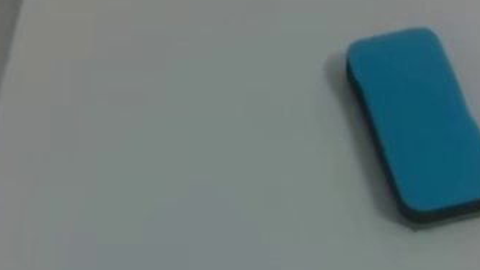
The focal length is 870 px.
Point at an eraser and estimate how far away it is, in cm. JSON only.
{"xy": [423, 124], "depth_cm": 42.5}
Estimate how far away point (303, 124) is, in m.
0.437
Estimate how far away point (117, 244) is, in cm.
40.3
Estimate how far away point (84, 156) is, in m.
0.427
